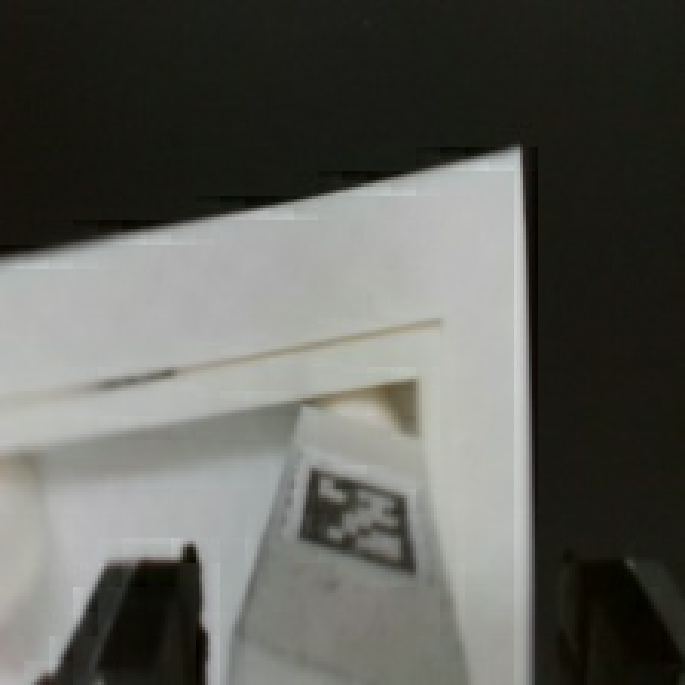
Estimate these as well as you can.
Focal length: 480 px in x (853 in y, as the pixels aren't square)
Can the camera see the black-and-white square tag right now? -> Yes.
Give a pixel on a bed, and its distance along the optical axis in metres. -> I can't find the bed in this picture.
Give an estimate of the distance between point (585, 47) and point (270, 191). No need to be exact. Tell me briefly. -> The Euclidean distance from point (585, 47) to point (270, 191) measures 0.09 metres.
